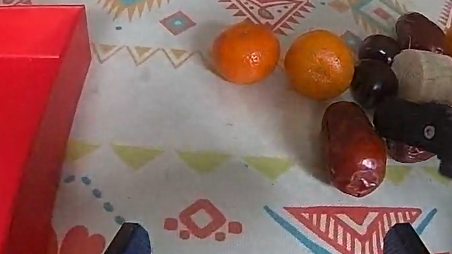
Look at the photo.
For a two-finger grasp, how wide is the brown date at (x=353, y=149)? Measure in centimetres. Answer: 2.6
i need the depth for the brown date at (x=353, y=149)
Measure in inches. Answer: 6.4
